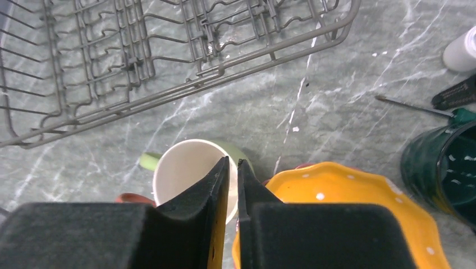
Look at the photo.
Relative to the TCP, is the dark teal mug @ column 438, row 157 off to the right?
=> Yes
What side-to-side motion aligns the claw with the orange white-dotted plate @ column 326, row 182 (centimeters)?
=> Right 9.1 centimeters
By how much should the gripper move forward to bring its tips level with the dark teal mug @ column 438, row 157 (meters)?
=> 0.022 meters
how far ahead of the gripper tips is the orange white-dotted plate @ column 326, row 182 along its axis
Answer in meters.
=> 0.039 meters
